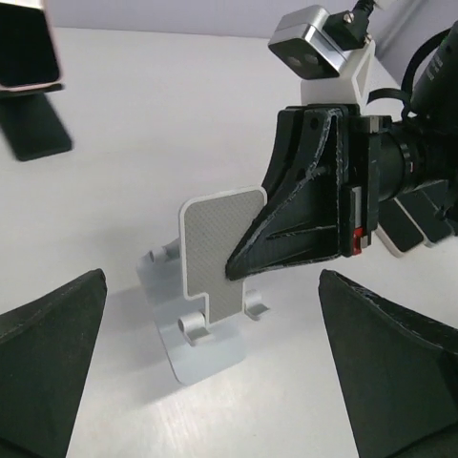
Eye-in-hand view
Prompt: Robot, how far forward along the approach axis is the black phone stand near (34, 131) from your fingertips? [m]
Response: ~0.302 m.

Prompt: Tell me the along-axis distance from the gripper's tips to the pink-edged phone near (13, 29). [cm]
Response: ~32.0 cm.

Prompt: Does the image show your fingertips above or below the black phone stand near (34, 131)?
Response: Below.

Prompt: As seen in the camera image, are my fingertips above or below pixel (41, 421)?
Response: Above.

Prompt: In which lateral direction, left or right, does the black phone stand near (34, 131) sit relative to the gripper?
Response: Left.

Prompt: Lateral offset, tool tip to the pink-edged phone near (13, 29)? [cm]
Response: 20.5 cm to the left.

